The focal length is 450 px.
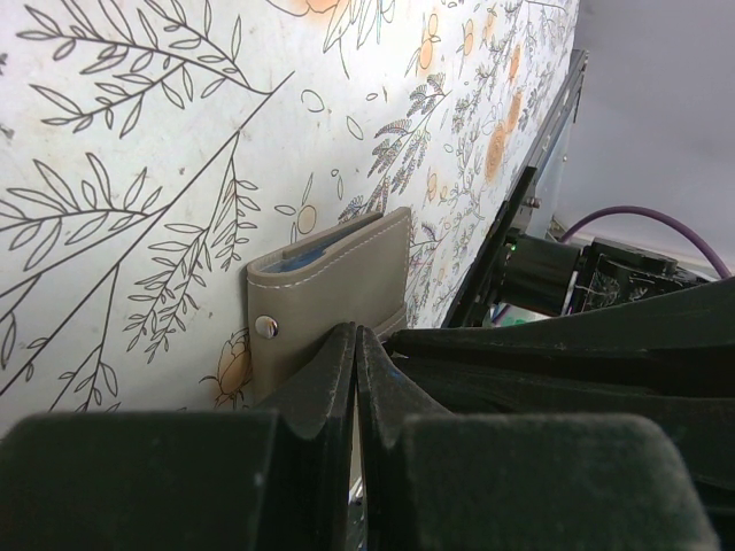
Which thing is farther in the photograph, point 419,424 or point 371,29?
point 371,29

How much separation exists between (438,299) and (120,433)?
25.7cm

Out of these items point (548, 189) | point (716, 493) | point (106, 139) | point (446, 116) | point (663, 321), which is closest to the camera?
point (106, 139)

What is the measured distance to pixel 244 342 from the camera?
0.415 feet

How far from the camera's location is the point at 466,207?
279 mm

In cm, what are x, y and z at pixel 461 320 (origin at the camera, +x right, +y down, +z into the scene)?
(7.6, 3.1, 33.5)

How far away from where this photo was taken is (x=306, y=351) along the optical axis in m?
0.130

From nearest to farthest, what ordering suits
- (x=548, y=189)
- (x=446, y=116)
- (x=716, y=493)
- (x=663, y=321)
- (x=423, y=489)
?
(x=423, y=489) → (x=716, y=493) → (x=663, y=321) → (x=446, y=116) → (x=548, y=189)

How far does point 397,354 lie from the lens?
6.74 inches

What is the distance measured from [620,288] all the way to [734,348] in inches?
8.95

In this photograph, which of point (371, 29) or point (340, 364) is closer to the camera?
point (340, 364)

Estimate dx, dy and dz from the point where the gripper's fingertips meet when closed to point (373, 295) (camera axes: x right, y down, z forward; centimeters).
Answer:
(0.7, -1.2, 0.8)

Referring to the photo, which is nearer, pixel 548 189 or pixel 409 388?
pixel 409 388

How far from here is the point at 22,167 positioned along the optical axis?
68 mm

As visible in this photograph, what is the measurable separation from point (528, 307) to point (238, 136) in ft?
1.087

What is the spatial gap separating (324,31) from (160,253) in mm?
74

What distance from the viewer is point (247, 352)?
0.129 metres

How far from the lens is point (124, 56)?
0.252ft

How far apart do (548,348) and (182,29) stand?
0.128 metres

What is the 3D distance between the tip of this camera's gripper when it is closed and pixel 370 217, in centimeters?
4.5

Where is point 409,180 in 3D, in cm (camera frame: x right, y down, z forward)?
(2.2, -4.3, 19.4)

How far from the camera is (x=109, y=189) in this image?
0.081m

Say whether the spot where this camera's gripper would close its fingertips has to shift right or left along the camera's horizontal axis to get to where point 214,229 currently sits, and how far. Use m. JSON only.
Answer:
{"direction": "left", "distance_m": 0.032}

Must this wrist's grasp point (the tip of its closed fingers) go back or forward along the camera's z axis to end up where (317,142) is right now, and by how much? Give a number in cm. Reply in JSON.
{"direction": "back", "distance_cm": 1.9}

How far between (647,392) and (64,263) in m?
0.157

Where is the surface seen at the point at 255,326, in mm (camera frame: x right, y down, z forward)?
(-28, 13, 122)

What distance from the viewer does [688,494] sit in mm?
31
